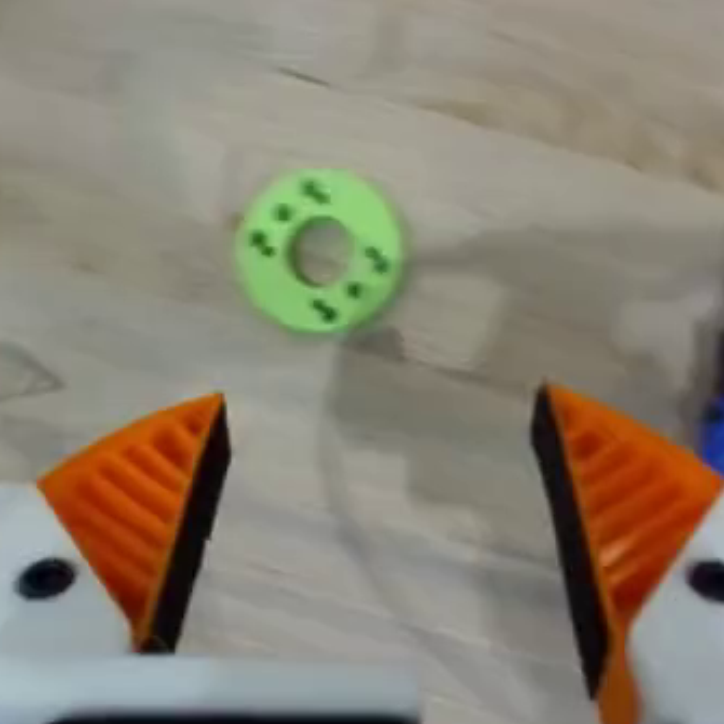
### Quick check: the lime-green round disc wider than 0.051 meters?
Yes.

